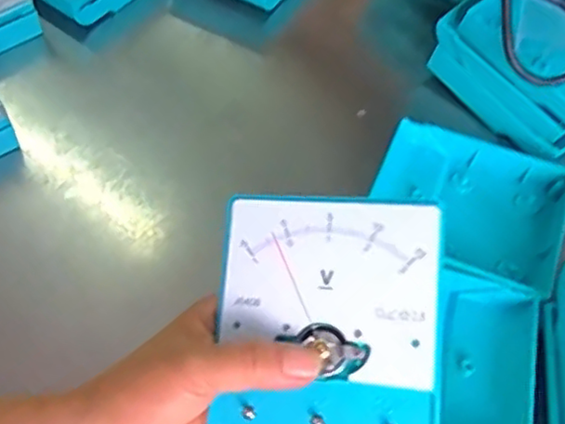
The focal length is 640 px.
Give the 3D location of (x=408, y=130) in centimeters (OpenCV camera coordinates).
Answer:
(8.4, -5.6, 46.9)

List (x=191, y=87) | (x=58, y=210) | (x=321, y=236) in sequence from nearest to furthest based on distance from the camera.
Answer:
(x=321, y=236), (x=58, y=210), (x=191, y=87)

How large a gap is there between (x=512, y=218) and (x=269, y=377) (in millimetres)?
248

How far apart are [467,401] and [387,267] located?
12.4 centimetres

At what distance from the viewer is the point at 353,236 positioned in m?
0.300

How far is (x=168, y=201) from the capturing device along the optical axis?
434mm

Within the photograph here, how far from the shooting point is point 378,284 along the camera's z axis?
293 millimetres

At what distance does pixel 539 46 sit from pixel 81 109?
1.050 feet

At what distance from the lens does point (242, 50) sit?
537 millimetres

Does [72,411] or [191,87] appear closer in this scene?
[72,411]

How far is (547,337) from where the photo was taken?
0.383 meters

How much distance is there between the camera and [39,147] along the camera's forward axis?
0.449m

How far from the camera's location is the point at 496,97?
0.488 m

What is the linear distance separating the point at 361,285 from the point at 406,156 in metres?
0.191

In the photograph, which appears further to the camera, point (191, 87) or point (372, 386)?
point (191, 87)

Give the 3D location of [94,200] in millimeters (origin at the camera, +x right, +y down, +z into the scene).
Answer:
(-130, -8, 426)

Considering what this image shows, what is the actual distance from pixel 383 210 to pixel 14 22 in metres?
0.356

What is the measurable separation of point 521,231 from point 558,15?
13.8 cm

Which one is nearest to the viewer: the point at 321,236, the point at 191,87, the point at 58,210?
the point at 321,236

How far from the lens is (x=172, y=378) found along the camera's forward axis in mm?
273

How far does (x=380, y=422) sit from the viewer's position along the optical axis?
0.282 m

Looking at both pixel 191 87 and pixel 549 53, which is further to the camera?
pixel 191 87

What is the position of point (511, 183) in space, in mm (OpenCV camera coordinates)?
(150, -18, 466)
